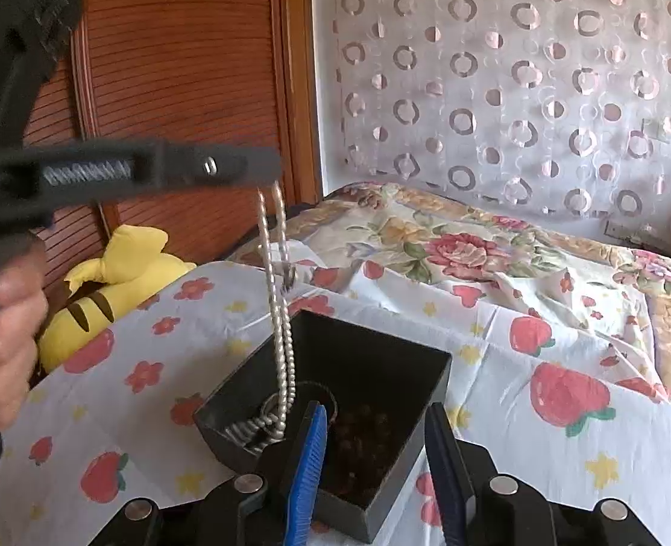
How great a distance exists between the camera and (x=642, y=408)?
22.2 centimetres

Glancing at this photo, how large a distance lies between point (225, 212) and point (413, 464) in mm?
1057

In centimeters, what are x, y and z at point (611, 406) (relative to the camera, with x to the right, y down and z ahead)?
(23.0, 10.6, 23.4)

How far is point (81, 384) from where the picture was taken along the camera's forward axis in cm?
32.1

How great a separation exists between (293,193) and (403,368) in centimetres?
122.6

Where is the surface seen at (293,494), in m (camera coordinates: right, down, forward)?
(-0.010, 0.048, 0.072)

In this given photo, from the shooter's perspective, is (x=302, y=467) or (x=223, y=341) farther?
(x=223, y=341)

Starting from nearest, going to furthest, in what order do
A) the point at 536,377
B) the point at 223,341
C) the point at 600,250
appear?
the point at 536,377, the point at 223,341, the point at 600,250

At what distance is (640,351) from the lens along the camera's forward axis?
55.5 cm

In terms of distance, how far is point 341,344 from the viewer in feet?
0.917

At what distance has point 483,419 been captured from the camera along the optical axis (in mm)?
249

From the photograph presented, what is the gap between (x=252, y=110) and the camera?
1114 mm

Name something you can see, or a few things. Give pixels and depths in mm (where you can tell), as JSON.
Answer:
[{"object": "wooden wardrobe", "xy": [167, 66], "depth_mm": 803}, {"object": "black box", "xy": [378, 350], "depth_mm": 262}, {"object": "necklace", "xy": [281, 338]}, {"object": "floral bedsheet", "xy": [559, 458], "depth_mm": 206}, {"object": "yellow plush toy", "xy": [119, 283], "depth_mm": 669}]

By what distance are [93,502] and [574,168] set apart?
6.740 ft

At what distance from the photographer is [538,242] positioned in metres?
1.058

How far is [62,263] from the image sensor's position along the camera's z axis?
2.367 feet

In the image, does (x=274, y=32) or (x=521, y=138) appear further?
(x=521, y=138)

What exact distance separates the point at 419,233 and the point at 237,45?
0.838 metres
